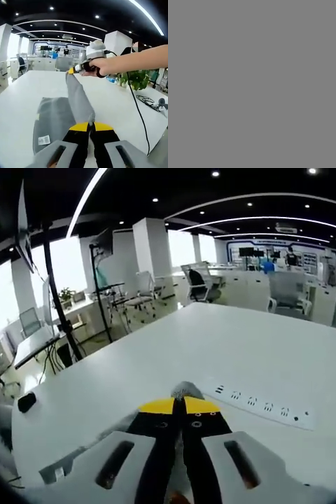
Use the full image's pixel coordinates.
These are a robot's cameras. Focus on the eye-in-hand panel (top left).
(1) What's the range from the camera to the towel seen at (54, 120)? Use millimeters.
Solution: The camera is separated from the towel seen at (54, 120) by 290 millimeters.
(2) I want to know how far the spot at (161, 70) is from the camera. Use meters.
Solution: From where the picture was taken, the spot at (161, 70) is about 3.573 meters away.
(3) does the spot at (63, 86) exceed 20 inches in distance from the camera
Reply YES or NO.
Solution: YES
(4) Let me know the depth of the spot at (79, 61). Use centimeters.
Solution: The z-distance from the camera to the spot at (79, 61) is 294.5 centimeters.
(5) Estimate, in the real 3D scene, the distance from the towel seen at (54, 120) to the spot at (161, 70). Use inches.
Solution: A string stretched from the towel seen at (54, 120) to the spot at (161, 70) would measure 263.0 inches.
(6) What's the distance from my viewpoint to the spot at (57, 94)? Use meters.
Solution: In camera coordinates, the spot at (57, 94) has a depth of 0.496 meters.
